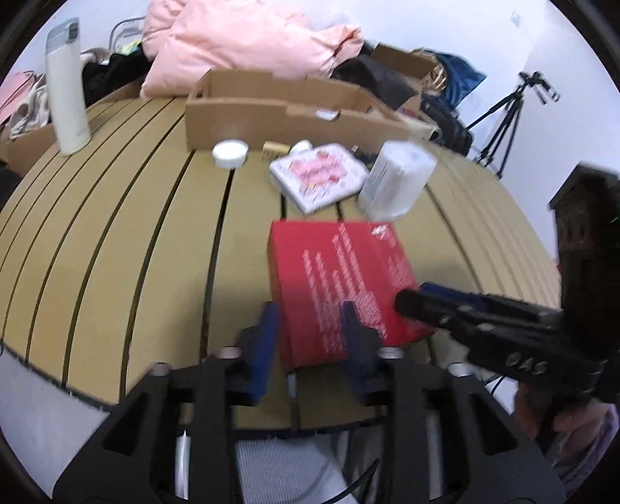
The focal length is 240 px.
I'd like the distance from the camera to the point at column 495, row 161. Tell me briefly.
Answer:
Around 943 millimetres.
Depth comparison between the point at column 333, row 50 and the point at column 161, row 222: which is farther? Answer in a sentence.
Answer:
I think the point at column 333, row 50.
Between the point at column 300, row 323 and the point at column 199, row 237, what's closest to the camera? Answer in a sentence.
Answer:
Pretty sure it's the point at column 300, row 323.
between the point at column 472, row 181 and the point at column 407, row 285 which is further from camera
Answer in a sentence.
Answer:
My answer is the point at column 472, row 181.
